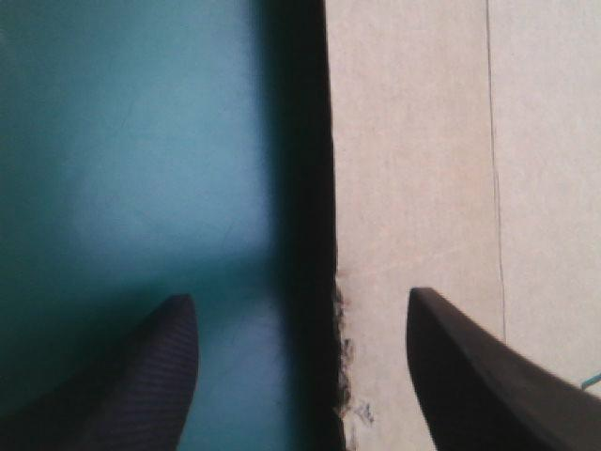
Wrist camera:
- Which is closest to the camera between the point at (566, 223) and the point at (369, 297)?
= point at (369, 297)
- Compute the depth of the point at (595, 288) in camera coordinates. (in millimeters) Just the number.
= 243
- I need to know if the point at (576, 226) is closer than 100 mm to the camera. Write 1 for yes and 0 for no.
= 0
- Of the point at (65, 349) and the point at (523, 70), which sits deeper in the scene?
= point at (523, 70)
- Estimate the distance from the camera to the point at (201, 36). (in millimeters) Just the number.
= 139
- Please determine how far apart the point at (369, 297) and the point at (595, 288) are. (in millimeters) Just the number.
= 157
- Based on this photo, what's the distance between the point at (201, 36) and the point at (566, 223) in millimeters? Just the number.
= 193
